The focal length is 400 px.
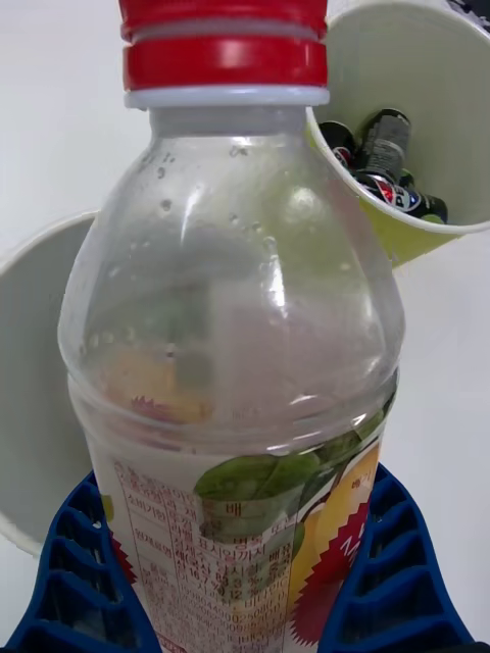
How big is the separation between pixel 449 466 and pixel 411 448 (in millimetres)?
54

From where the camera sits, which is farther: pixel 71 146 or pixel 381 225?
pixel 71 146

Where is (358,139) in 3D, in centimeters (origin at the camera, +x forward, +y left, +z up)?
(41.9, -12.1, 19.9)

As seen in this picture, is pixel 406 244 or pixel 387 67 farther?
pixel 387 67

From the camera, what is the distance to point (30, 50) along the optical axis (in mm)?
451

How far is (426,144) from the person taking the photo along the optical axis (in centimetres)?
39.6

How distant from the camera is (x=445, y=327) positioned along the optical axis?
0.522 meters

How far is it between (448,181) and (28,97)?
17.78 inches

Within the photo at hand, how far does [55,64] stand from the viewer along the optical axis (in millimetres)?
453

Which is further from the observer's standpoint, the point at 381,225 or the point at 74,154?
the point at 74,154

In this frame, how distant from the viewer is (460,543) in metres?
0.463

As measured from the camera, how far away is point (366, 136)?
40.4cm

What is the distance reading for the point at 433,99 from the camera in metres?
0.373

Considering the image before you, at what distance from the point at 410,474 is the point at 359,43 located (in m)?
0.448

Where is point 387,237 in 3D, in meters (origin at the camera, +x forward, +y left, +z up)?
(0.310, -0.111, 0.071)

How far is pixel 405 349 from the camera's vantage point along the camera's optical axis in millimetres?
504

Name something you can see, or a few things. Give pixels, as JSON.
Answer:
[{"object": "plastic bottle", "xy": [239, 338]}, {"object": "gray bin", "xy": [36, 398]}]

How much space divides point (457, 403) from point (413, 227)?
0.317 m
